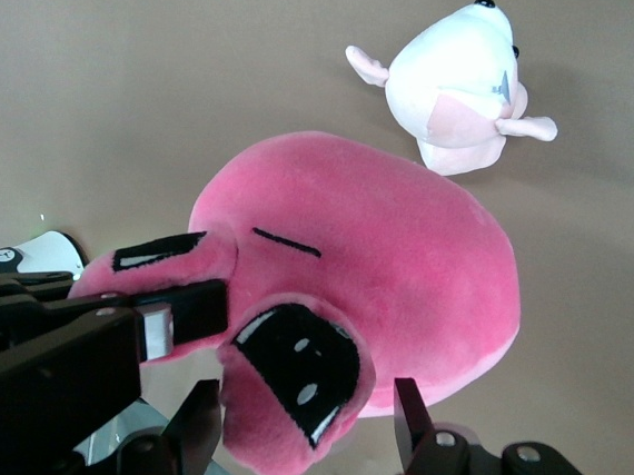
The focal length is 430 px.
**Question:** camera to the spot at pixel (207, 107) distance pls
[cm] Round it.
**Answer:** 64

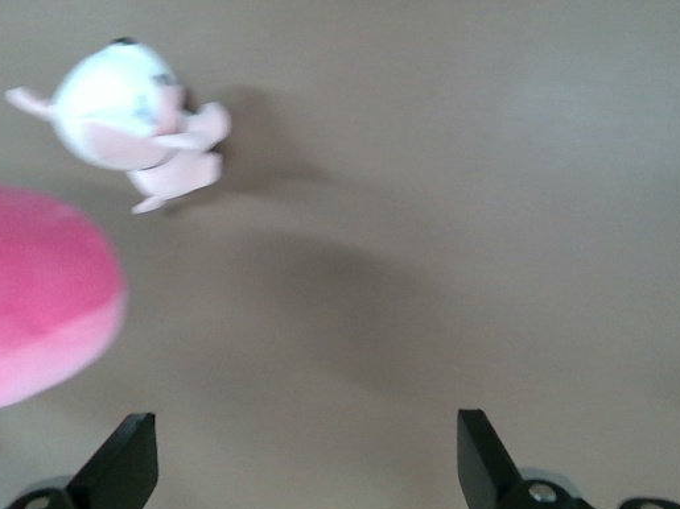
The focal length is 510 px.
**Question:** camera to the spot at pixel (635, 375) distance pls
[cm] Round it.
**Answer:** 53

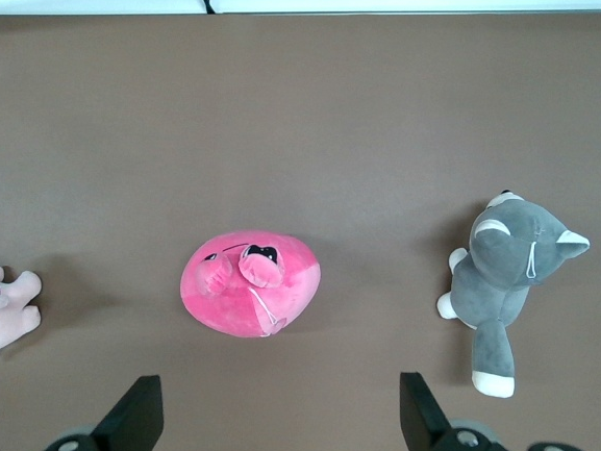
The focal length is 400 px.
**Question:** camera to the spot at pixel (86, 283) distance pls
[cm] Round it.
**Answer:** 64

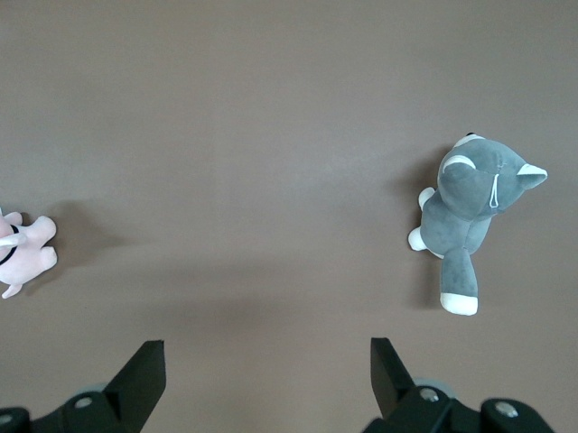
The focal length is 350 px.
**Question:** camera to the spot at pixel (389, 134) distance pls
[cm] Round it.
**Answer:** 61

